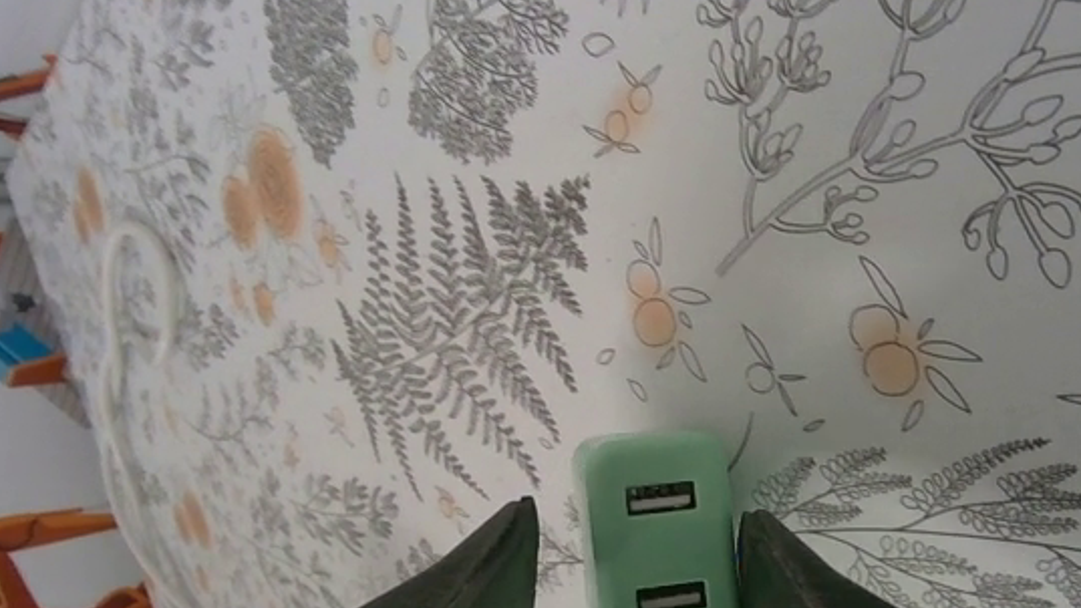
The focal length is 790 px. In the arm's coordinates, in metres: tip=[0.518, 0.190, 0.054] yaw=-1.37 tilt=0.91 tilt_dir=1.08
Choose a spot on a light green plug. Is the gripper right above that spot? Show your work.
Light green plug: pixel (653, 546)
Spot straight below the gripper: (636, 523)
Error right in the picture ≈ 0.003 m
Error up in the picture ≈ -0.004 m
Picture right, in the arm's axes = (cos(yaw), sin(yaw)) = (cos(-1.37), sin(-1.37)) = (0.199, -0.980)
Picture up, in the arm's axes = (-sin(yaw), cos(yaw)) = (0.980, 0.199)
Move = error right × picture right + error up × picture up = 0.003 × (0.199, -0.980) + (-0.004) × (0.980, 0.199) = (-0.003, -0.004) m
New position = tip + move = (0.518, 0.190) + (-0.003, -0.004) = (0.515, 0.186) m
Distance to move = √((-0.003)² + (-0.004)²) = 0.005 m
Lined up (within 0.02 m)? 0.005 < 0.02, so yes
